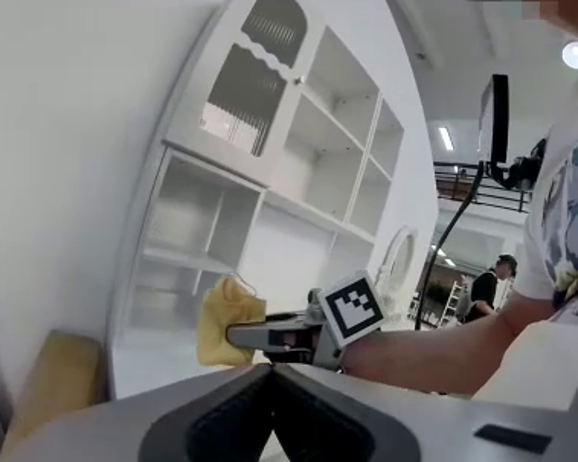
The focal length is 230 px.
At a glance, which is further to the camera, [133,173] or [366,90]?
[366,90]

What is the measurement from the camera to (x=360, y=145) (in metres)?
0.891

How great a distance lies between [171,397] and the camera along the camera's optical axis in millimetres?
64

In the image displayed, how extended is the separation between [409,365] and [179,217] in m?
0.729

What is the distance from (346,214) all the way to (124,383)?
2.906 feet

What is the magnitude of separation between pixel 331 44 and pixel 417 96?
147.2 cm

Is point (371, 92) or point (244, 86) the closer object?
point (244, 86)

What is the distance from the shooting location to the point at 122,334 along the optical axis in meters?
0.433

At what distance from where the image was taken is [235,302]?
0.275 m

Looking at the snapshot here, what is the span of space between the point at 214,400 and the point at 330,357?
193mm

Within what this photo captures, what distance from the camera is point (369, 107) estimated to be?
943 millimetres

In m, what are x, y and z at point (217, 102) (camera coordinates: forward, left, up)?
(0.488, 0.162, 0.301)

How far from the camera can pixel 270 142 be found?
59.9cm

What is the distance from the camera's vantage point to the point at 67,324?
49.0 cm

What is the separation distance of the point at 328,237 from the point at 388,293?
3.141ft

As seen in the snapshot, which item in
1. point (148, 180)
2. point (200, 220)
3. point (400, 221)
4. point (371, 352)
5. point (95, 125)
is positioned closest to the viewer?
point (371, 352)

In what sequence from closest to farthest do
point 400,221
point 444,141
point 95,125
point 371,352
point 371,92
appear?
point 371,352
point 95,125
point 371,92
point 400,221
point 444,141

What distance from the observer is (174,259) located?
0.504 meters

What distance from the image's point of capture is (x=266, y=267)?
1.006m

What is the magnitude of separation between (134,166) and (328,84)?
907mm

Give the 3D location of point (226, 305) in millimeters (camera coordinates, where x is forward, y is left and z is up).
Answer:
(272, 78, -94)

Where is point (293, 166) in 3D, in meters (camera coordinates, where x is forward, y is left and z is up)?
(0.994, -0.021, 0.281)

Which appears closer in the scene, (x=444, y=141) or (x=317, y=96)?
(x=317, y=96)
